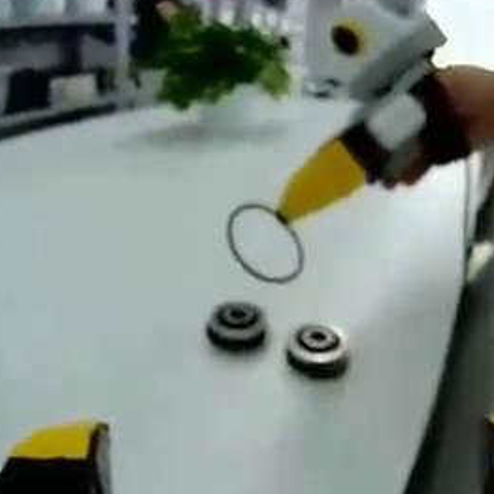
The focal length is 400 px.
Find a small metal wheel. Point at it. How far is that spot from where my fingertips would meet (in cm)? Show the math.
Where the fingertips would meet: pixel (298, 428), depth: about 11.6 cm
Small metal wheel: pixel (238, 327), depth: about 27.4 cm
Forward = object depth - fingertip depth = 27.4 - 11.6 = 15.8 cm
Right of the fingertips: about -3.7 cm
Down from the fingertips: about 0.2 cm
Distance = sqrt(forward^2 + right^2 + down^2) = sqrt(15.8^2 + (-3.7)^2 + 0.2^2) = 16.2 cm
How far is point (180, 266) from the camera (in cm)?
37.8
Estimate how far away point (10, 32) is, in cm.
178.0
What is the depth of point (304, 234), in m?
0.461
